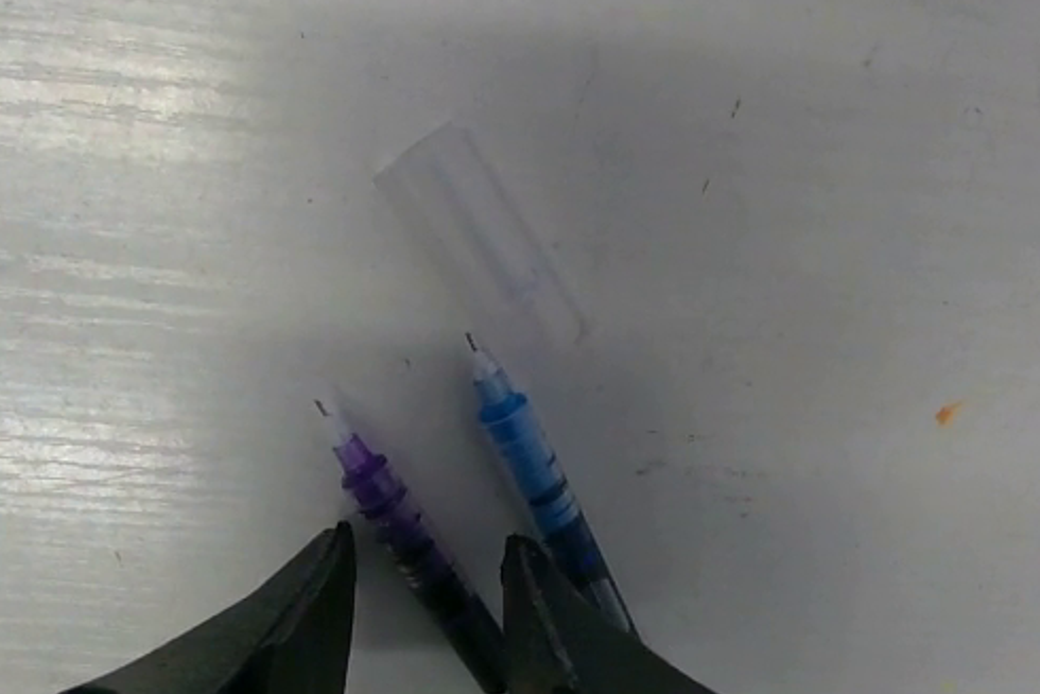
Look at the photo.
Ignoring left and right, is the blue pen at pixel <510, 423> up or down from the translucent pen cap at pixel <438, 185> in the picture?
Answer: down
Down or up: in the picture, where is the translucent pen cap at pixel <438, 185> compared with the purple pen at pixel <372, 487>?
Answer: up
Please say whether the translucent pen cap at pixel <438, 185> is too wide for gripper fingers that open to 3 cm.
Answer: nope
